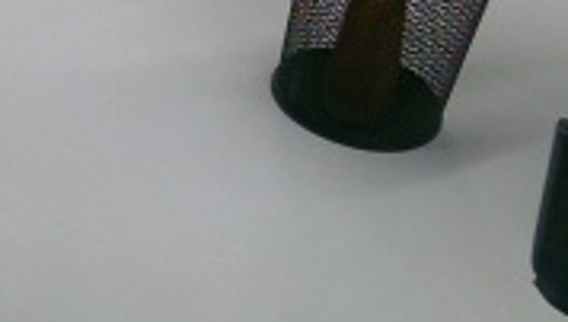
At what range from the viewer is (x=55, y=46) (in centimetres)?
33.5

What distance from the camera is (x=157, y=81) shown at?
329 mm

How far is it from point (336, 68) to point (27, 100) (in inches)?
5.38

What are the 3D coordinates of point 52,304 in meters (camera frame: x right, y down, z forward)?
(-0.072, 0.046, 0.211)

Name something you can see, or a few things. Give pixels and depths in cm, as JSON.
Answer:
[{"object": "cup", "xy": [390, 27], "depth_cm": 29.4}]

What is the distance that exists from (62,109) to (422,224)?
156 millimetres

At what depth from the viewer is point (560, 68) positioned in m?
0.437

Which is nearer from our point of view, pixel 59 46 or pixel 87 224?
pixel 87 224

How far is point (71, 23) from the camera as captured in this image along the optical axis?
14.04 inches

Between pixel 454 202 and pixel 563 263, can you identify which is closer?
pixel 563 263

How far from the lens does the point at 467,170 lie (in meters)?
0.326

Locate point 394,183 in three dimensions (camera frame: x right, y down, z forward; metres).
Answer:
(0.044, 0.009, 0.306)

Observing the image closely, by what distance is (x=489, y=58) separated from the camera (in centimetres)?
42.5

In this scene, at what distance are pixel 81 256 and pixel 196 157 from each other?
75mm

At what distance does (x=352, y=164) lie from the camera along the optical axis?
310 mm

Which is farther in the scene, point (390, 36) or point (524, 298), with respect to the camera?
point (390, 36)

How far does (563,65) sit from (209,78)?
0.723 feet

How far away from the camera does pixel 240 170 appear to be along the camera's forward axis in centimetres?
28.9
